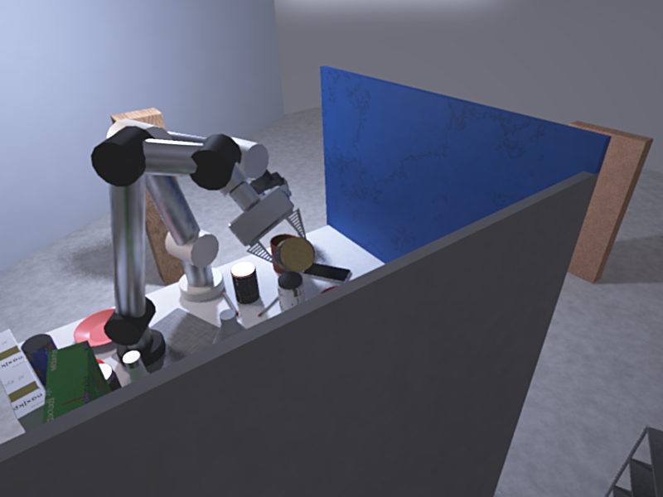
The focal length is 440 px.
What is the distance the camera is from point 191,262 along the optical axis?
126.2 cm

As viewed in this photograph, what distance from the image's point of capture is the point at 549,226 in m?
0.795

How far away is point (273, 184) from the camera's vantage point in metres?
1.474

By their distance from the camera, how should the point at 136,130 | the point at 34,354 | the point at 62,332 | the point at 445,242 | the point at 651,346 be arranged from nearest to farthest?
the point at 445,242 < the point at 136,130 < the point at 34,354 < the point at 62,332 < the point at 651,346

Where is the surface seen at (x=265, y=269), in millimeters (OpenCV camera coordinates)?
(-223, 71, 1473)

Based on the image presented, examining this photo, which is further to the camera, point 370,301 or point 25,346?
point 25,346

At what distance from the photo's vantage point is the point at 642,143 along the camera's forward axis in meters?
2.266

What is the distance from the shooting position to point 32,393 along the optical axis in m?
0.816

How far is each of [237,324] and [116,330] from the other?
413mm

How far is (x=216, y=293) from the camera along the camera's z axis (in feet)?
4.450

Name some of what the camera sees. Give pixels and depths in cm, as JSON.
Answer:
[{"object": "jar", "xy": [290, 290], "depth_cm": 122.0}, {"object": "phone", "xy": [327, 272], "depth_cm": 143.2}, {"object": "can", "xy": [245, 283], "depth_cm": 127.6}]

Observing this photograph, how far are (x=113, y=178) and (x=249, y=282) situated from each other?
1.749ft

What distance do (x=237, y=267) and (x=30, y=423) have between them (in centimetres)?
62.8

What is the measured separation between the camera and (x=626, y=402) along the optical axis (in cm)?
202.4

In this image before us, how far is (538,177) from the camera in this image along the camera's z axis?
906 mm

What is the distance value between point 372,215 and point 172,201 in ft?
2.056

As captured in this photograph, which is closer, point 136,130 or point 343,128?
point 136,130

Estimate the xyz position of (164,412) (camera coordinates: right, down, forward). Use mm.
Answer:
(-172, 170, 449)
